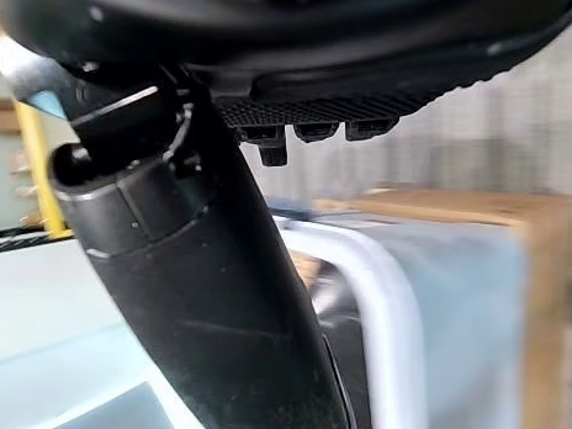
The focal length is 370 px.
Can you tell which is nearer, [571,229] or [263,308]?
[263,308]

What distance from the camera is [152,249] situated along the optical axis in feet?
0.199

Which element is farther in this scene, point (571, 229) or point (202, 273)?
point (571, 229)

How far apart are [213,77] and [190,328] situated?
0.146ft

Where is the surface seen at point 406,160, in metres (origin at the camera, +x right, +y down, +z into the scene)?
(0.259, -0.117, 0.816)

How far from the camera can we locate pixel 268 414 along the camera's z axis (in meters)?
0.079

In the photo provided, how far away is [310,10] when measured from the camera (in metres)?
0.048

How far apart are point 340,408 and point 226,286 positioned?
50mm

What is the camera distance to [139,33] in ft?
0.160

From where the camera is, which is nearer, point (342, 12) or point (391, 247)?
point (342, 12)

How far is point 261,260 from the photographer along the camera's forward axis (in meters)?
0.070

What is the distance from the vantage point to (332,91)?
0.069 m

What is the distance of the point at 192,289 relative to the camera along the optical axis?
0.065 meters

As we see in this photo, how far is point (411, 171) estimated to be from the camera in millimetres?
812

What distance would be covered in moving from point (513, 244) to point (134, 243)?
50.5cm

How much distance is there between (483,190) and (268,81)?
0.722 meters

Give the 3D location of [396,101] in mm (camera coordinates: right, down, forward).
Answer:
(22, -23, 76)

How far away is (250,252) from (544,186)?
2.237 feet

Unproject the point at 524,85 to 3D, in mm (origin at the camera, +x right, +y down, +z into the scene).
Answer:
(377, -204, 607)

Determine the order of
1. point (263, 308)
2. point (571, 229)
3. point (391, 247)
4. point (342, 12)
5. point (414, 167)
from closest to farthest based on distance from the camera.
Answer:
point (342, 12), point (263, 308), point (391, 247), point (571, 229), point (414, 167)

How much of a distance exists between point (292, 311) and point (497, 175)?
70.0cm

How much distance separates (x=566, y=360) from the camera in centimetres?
62.1

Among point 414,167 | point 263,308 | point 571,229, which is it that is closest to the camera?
point 263,308
